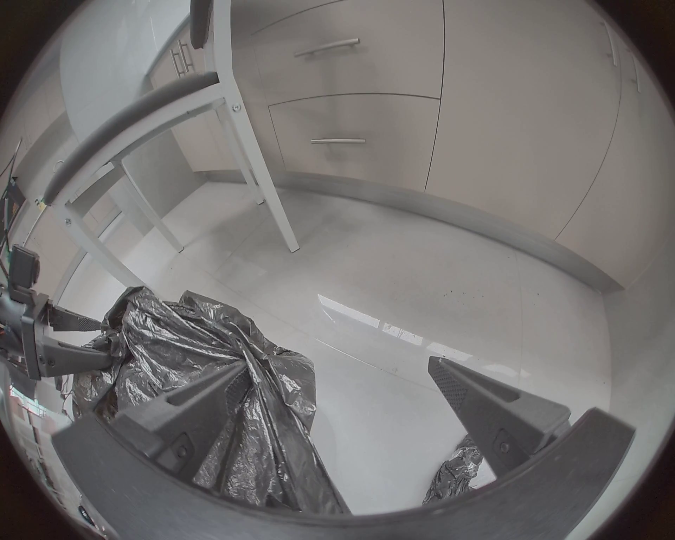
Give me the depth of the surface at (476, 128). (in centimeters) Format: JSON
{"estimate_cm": 24.2}

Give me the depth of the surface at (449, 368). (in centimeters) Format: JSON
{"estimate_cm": 6.9}

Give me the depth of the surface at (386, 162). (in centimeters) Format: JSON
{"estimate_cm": 40.3}

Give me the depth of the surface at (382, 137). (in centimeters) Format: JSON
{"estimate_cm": 35.9}

